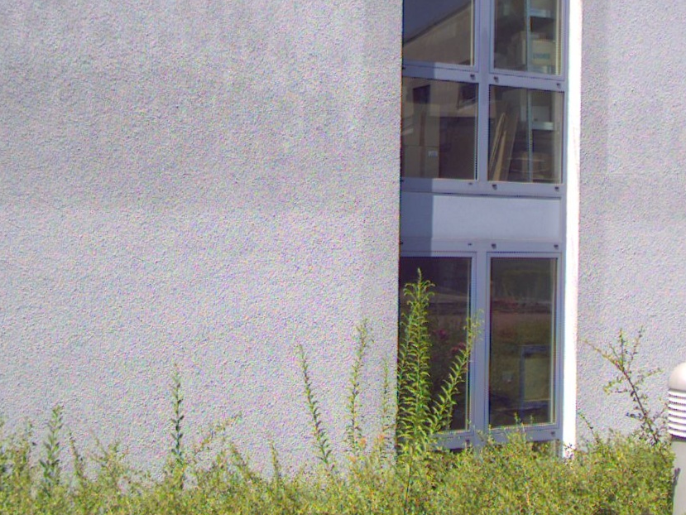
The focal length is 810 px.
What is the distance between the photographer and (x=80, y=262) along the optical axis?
5916mm

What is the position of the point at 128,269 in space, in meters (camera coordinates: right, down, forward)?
(-1.62, 0.09, 6.08)

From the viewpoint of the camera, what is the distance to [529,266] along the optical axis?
8.50 m

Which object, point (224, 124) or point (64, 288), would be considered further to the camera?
point (224, 124)

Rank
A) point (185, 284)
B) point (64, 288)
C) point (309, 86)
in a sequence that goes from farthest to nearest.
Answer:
point (309, 86)
point (185, 284)
point (64, 288)

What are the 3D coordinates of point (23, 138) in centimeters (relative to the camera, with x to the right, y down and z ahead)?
(-230, -82, 573)

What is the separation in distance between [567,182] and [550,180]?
16cm

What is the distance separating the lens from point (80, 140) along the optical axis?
5881 millimetres

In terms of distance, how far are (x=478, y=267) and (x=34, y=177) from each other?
17.1 ft

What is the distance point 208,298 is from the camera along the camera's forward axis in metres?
6.33

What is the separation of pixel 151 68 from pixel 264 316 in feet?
6.73

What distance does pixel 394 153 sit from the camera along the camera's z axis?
7.31 m

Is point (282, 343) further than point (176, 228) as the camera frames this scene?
Yes

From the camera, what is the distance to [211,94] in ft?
20.6

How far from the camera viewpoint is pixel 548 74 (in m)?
7.94

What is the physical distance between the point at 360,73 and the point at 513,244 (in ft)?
7.13

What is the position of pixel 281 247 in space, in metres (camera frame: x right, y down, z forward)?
(-0.50, -0.08, 6.59)

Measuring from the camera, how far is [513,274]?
28.6 ft

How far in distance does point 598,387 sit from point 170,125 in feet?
15.5

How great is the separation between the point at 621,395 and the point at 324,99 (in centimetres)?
407

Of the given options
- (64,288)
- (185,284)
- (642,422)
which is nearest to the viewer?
(64,288)

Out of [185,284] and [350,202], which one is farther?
[350,202]

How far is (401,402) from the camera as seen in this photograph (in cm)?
987
